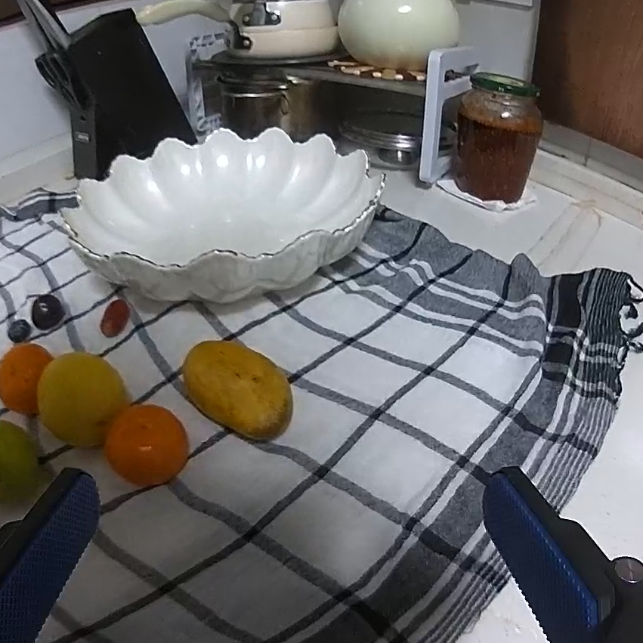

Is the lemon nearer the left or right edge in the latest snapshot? left
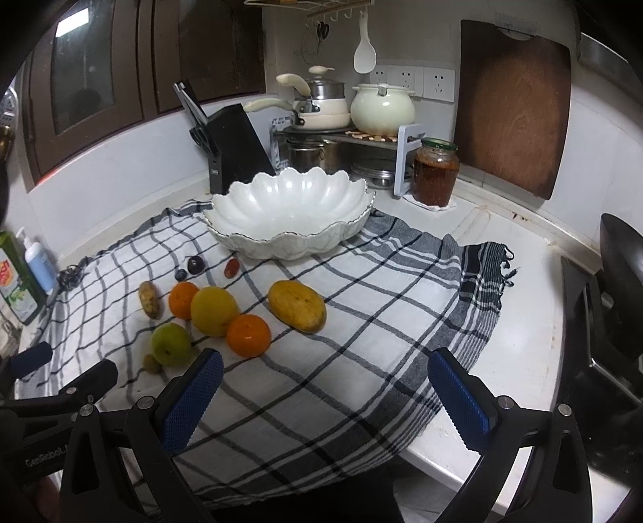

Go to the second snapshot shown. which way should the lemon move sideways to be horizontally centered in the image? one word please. right
